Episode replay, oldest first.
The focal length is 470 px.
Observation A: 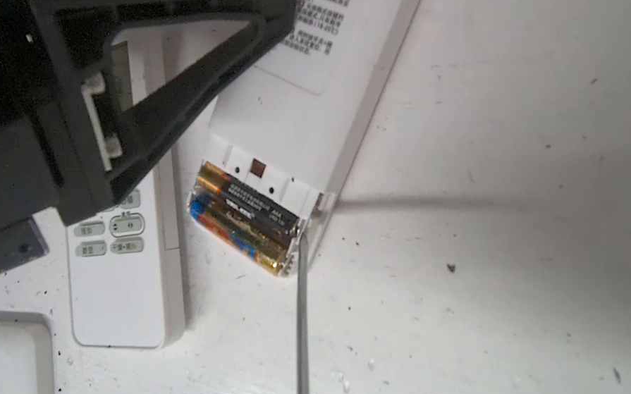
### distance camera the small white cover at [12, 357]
About 22.8 cm

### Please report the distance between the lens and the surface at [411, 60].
About 15.4 cm

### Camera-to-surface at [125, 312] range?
About 18.9 cm

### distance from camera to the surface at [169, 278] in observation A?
About 18.5 cm

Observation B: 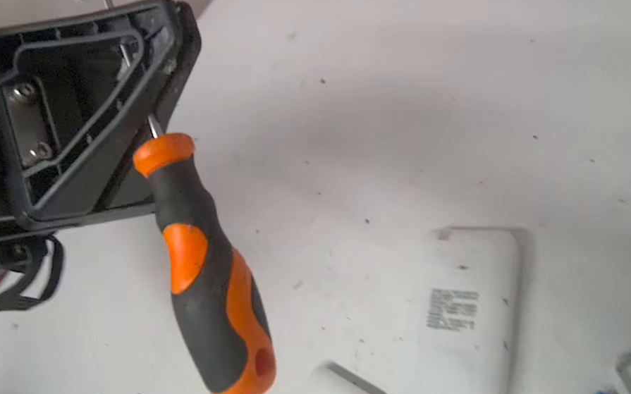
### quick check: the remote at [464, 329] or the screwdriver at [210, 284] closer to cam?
The screwdriver

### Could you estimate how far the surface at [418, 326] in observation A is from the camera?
About 15.5 cm

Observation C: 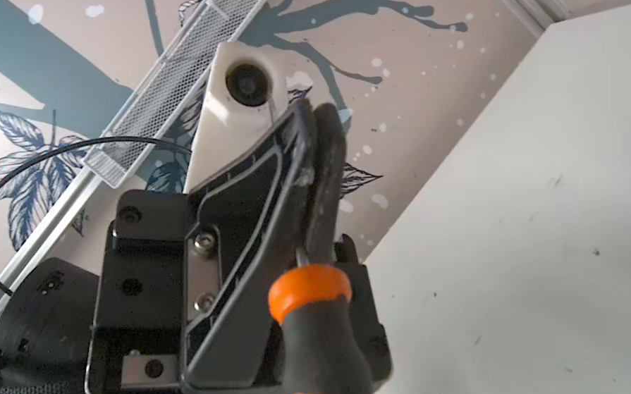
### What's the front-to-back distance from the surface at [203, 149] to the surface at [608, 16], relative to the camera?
About 33.0 cm

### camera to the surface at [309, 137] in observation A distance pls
About 15.2 cm

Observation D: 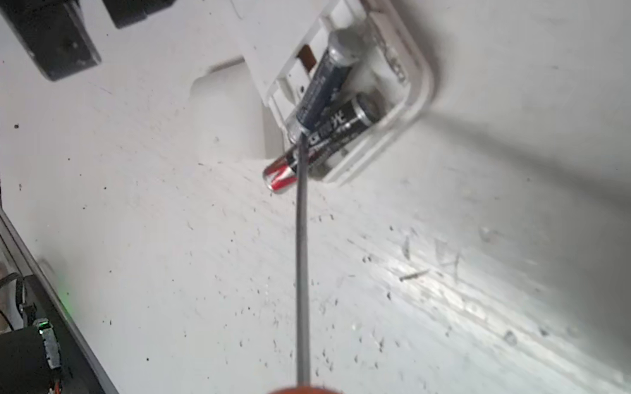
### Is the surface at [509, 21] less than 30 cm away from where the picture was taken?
Yep

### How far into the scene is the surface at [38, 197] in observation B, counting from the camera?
About 16.2 cm

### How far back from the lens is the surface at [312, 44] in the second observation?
About 48.8 cm

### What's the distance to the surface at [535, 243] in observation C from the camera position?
About 40.8 cm

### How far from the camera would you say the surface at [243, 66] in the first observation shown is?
About 15.1 cm

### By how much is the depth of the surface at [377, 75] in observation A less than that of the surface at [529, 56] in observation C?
49.7 cm

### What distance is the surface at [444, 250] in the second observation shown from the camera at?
About 27.6 cm

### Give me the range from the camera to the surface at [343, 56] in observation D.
About 12.7 cm

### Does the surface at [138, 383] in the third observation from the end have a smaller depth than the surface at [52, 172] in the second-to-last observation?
Yep

